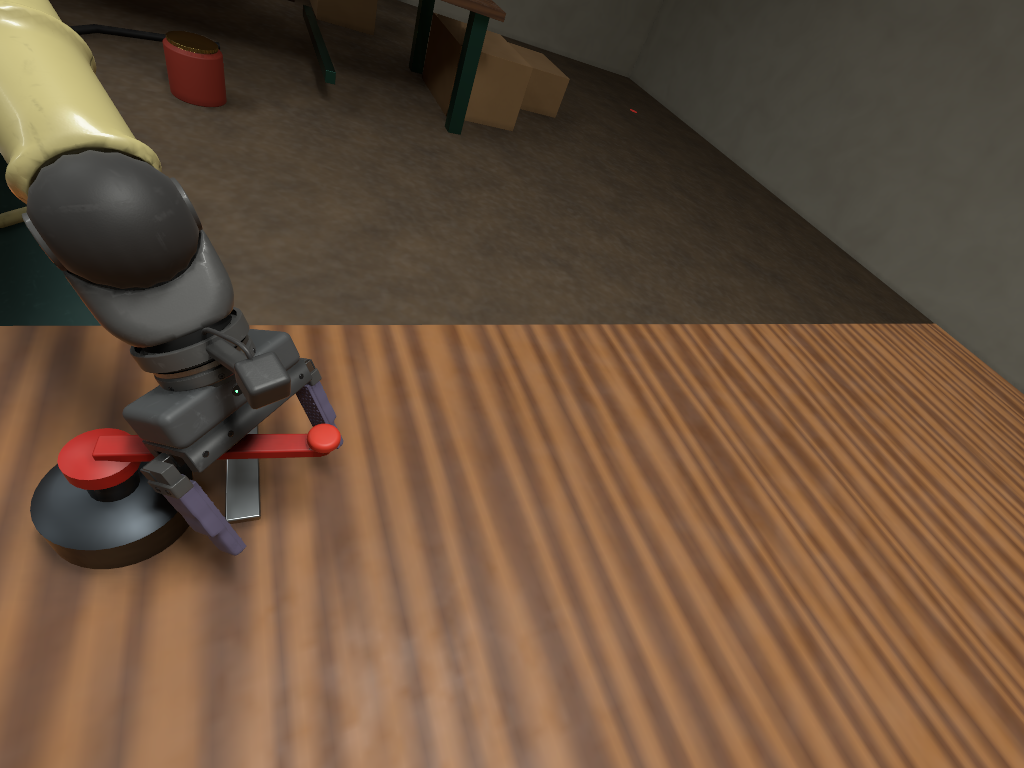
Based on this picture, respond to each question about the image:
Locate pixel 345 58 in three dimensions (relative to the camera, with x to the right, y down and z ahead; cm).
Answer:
(-134.0, -261.9, 373.3)

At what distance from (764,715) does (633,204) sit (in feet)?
12.41

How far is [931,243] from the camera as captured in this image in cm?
427.7

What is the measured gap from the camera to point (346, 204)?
2354 mm

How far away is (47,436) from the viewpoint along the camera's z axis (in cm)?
41.2

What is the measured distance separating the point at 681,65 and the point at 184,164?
684.6cm

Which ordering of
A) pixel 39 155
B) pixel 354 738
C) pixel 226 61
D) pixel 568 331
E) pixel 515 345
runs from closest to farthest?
pixel 39 155 < pixel 354 738 < pixel 515 345 < pixel 568 331 < pixel 226 61

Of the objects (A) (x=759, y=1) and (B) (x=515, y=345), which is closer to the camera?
(B) (x=515, y=345)

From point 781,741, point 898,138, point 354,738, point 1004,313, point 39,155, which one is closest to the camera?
point 39,155

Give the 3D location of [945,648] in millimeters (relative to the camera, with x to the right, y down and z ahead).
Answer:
(559, 341, 599)

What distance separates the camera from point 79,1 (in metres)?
2.85

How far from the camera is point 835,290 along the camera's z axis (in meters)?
3.98

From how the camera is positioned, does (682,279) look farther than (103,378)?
Yes

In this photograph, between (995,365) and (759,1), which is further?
(759,1)

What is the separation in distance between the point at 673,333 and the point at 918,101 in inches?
214.87

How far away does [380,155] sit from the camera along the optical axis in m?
2.83

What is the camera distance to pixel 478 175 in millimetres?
3110

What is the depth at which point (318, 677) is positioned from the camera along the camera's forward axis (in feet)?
1.19

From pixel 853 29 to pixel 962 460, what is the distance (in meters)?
5.89

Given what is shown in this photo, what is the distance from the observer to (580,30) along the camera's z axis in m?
6.65

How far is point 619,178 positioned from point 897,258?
2.91 metres

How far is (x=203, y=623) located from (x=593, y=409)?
0.50 meters

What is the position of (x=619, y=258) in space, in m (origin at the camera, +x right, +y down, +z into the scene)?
(0.693, -0.809, 2.992)
